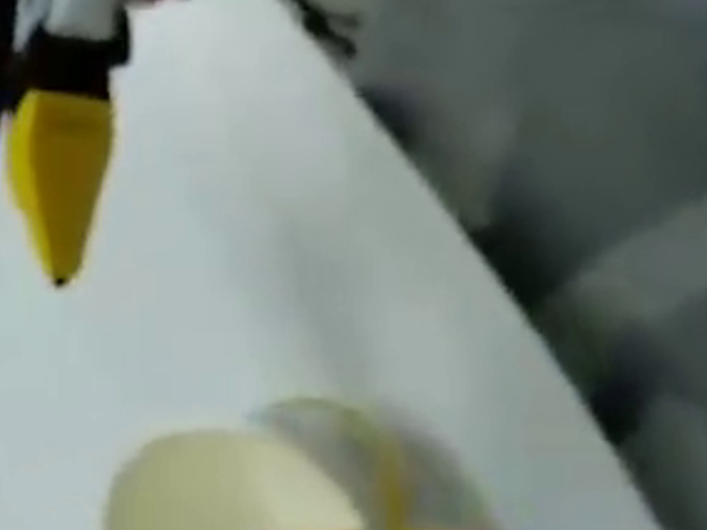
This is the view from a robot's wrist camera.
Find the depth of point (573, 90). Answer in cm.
22.1 cm
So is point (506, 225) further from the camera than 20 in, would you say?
No
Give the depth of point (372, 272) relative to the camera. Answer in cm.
28.6 cm
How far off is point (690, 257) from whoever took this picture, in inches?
7.4 in
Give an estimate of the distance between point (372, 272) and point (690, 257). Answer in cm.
16.2 cm
